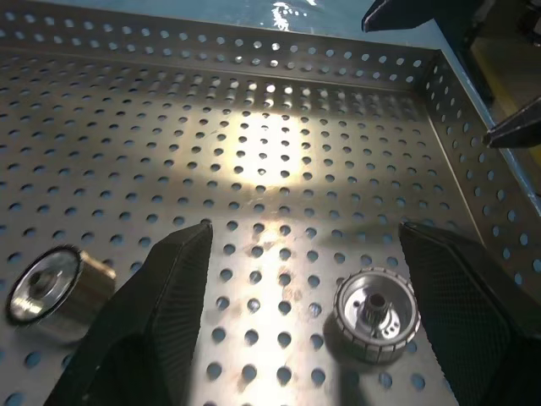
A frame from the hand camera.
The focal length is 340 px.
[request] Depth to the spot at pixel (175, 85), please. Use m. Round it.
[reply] That's 0.26 m.
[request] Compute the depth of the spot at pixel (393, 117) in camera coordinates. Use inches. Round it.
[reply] Somewhere near 10 in.
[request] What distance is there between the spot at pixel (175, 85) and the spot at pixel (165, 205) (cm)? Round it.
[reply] Best guess: 12 cm.
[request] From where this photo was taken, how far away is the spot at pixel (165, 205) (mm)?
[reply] Around 188 mm.
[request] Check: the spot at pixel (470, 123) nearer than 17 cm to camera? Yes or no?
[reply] no
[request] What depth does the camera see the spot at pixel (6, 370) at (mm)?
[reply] 130 mm, roughly.
